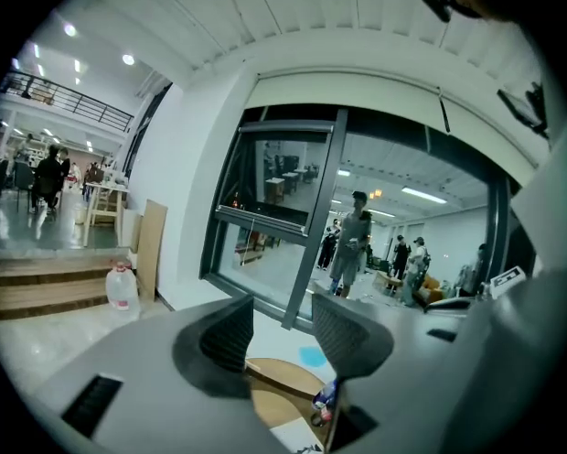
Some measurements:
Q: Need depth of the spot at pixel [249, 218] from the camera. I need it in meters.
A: 1.045 meters
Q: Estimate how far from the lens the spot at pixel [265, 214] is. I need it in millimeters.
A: 1052 millimeters
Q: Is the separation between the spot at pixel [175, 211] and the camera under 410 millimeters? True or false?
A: false
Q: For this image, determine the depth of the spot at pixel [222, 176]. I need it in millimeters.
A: 1139 millimeters
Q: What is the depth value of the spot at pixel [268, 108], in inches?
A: 42.2 inches
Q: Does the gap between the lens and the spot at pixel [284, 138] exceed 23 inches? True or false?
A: true
